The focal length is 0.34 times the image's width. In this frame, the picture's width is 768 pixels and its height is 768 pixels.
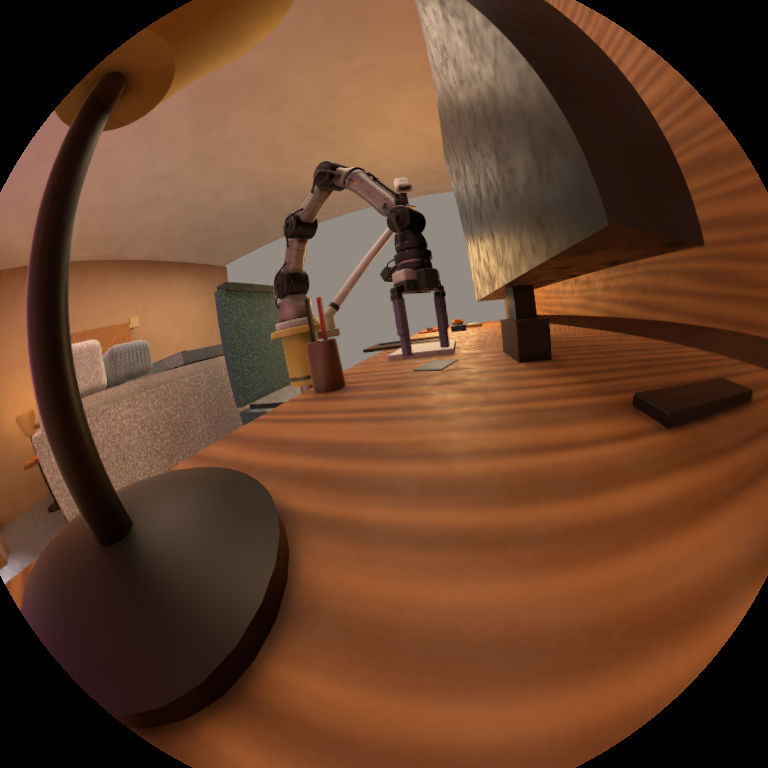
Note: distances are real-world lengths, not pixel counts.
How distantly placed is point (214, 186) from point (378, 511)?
3.160 metres

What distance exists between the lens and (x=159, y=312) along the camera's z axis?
9.246ft

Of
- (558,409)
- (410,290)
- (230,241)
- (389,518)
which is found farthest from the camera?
(230,241)

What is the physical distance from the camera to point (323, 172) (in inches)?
18.18

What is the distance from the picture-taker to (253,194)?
2.145 metres

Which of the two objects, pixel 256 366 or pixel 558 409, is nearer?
pixel 558 409

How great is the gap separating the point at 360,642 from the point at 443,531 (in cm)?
5.8

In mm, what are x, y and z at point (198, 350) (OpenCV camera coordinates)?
(-1264, -228, 1439)

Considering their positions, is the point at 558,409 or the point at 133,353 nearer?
the point at 558,409

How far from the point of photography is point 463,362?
1.521 ft

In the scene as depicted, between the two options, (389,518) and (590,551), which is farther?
(389,518)

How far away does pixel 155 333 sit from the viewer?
2.771m

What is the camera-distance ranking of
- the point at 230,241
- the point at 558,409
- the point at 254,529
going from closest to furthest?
the point at 254,529
the point at 558,409
the point at 230,241

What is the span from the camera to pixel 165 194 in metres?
1.411

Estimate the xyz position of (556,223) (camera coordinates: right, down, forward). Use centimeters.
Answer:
(13.2, -12.2, 13.9)

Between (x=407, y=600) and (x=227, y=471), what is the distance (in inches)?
5.53

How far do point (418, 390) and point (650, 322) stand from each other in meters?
0.996

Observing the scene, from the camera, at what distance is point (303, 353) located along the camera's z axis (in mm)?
724

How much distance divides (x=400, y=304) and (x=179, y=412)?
1.540 metres

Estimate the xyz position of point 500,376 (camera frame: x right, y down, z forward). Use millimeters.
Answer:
(157, -10, 325)

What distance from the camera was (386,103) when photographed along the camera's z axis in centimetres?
116.4

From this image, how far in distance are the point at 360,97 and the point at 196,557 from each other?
7.982 feet

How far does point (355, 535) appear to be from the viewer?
0.334 ft
